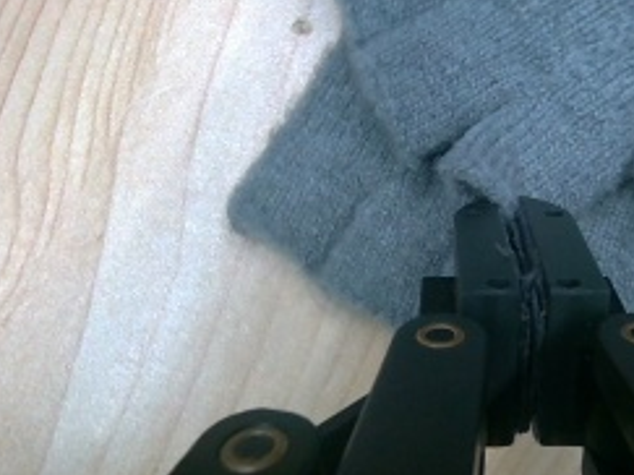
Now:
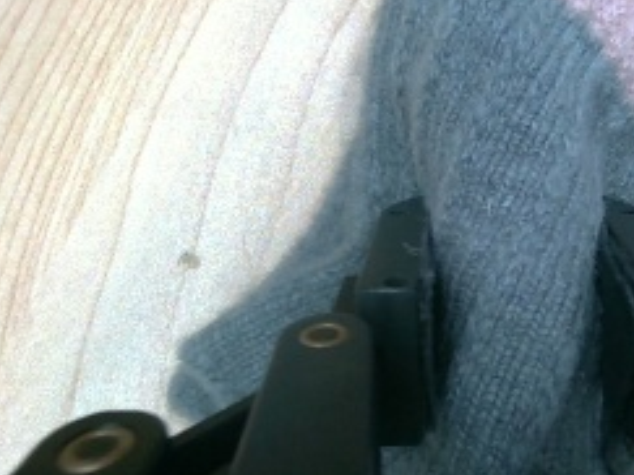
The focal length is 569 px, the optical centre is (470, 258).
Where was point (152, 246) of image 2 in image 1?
[268, 12]
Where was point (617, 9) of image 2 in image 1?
out of view
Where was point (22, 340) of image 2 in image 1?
[148, 90]
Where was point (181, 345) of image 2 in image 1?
[293, 102]
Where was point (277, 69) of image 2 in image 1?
out of view
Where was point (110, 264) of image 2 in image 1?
[229, 26]
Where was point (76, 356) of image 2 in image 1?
[197, 107]
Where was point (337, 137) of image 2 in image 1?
out of view
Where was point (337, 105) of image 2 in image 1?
out of view
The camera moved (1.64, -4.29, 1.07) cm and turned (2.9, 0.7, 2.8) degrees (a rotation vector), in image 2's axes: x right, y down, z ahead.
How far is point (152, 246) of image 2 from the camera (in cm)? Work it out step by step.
In image 1: (268, 12)
Lens distortion: small
With the camera's turn undone = (268, 12) rotated by (-2.9, -0.7, -2.8) degrees = (253, 55)
Disparity in y = 55 - 246 = -191 px
Pixels from centre = 55 - 258 = -203 px
Depth = (focal length * move down - pixels from centre * move ahead) / disparity = (569 * (-4.29) - (-203) * 1.07) / (-191) = (-2441.01 - (-217.21)) / (-191) = -2223.8 / (-191) = 11.6 cm
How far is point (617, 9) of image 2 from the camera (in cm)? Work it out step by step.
In image 1: out of view, so can't triangulate
Depth by eye: about 9.2 cm
